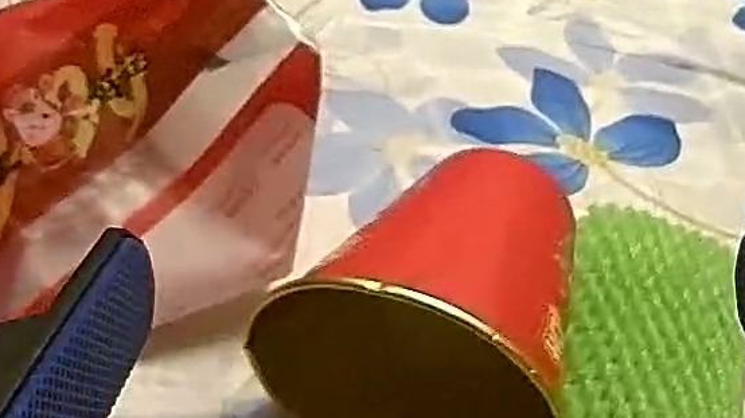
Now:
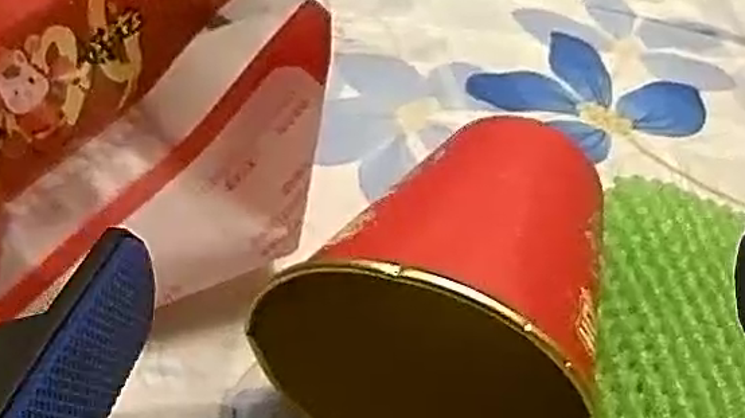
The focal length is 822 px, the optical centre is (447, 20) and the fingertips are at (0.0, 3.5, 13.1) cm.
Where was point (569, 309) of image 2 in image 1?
[538, 324]
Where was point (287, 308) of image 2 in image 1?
[280, 322]
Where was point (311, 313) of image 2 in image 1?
[302, 326]
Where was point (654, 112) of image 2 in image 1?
[631, 143]
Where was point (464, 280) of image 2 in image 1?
[443, 296]
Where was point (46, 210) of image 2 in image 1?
[59, 235]
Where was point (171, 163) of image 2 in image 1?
[174, 191]
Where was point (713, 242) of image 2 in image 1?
[679, 264]
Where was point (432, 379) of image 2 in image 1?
[415, 389]
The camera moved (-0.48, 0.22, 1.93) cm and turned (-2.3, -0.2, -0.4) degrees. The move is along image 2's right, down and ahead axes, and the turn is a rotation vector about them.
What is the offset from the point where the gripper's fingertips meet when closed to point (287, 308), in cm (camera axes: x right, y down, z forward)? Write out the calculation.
Match in image 1: (280, 322)
Lens distortion: too large to triangulate
Depth ≈ 18.0 cm
Right of the camera ≈ -3.7 cm
Down from the camera ≈ 6.7 cm
Offset = (right, down, depth) - fingertips = (-3.7, 6.7, 18.0) - (0.0, 3.5, 13.1) = (-3.7, 3.2, 4.9) cm
Between the fingers? no
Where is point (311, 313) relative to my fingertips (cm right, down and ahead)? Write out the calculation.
Match in image 1: (302, 326)
Lens distortion: too large to triangulate
Depth ≈ 18.6 cm
Right of the camera ≈ -3.3 cm
Down from the camera ≈ 7.0 cm
Offset = (right, down, depth) - fingertips = (-3.3, 7.0, 18.6) - (0.0, 3.5, 13.1) = (-3.3, 3.5, 5.5) cm
Between the fingers? no
